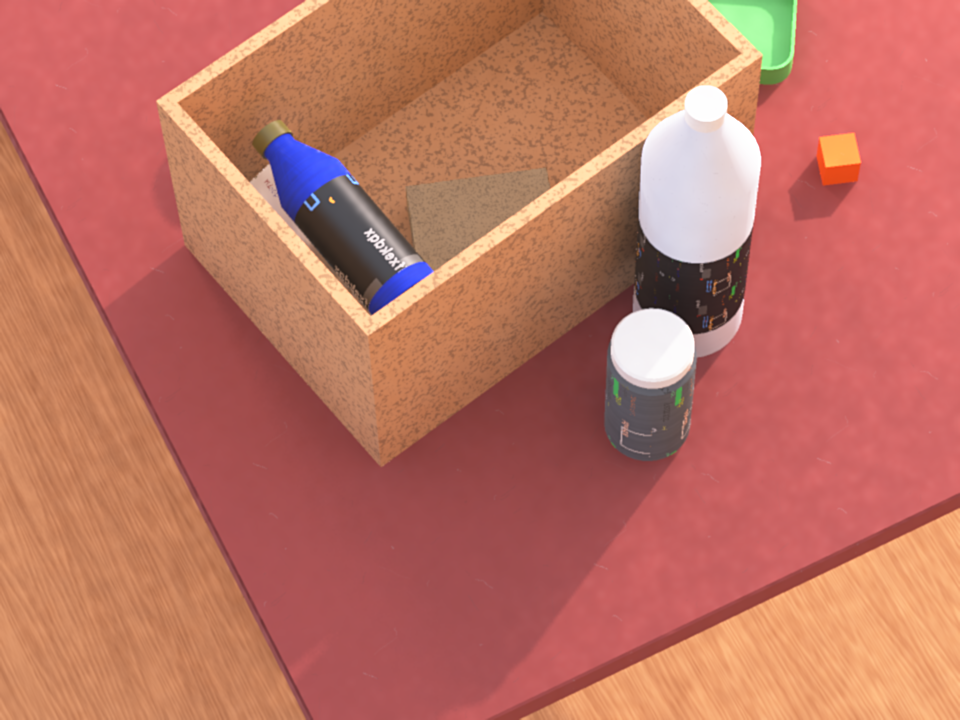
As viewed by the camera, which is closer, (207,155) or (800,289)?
(207,155)

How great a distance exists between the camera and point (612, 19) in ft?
8.406

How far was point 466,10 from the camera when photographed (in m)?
2.584

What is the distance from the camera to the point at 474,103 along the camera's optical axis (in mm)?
2635

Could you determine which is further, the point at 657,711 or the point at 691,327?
the point at 657,711

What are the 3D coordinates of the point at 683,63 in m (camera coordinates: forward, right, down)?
(2.498, 0.161, -0.234)

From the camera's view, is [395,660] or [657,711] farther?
[657,711]

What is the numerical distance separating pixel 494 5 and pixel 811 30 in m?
0.274

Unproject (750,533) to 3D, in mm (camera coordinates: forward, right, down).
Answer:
(2453, 210, 135)

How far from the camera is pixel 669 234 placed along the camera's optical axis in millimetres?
2362

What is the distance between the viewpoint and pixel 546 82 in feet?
8.674

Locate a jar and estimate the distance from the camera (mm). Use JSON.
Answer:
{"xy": [649, 384], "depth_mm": 2366}

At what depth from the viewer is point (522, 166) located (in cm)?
260.6

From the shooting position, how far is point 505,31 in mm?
2658

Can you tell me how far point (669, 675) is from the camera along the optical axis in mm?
3336

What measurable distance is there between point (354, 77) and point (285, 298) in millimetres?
223

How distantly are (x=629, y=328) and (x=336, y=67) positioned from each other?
0.334m

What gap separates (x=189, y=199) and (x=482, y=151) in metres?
0.270
